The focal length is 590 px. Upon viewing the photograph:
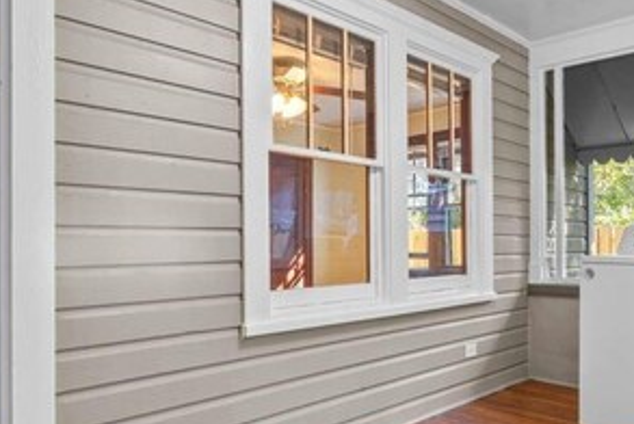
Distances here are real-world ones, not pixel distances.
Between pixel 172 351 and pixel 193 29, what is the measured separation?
3.96 feet

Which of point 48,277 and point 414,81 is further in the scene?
point 414,81

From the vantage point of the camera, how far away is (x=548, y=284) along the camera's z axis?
13.2 ft

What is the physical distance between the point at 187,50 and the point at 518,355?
9.96ft

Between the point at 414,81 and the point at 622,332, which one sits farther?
the point at 414,81

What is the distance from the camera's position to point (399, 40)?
320 cm

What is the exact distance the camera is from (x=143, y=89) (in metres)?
2.19

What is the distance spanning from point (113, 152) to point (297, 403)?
4.32 ft

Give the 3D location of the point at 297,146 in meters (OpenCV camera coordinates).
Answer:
(-0.07, -0.30, 2.77)

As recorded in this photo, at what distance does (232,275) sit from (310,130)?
2.76 ft

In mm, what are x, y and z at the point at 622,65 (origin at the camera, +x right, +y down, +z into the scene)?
(2122, -1005, 3864)

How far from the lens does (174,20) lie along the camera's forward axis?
2293mm

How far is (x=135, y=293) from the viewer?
212 centimetres

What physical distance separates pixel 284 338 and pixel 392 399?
86 cm

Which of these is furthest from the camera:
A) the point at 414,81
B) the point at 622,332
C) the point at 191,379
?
the point at 414,81

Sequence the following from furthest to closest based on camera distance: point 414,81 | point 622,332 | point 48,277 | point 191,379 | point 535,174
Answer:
point 535,174, point 414,81, point 622,332, point 191,379, point 48,277

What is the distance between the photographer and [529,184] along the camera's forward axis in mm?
4209

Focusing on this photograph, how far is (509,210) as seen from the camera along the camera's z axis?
4.00 m

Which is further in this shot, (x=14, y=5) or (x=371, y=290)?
(x=371, y=290)

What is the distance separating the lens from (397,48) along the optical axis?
3193 millimetres

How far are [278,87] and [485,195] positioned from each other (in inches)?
66.9

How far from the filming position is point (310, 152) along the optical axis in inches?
110

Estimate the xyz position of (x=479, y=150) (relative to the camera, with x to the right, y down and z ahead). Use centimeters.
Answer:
(109, -40, 378)
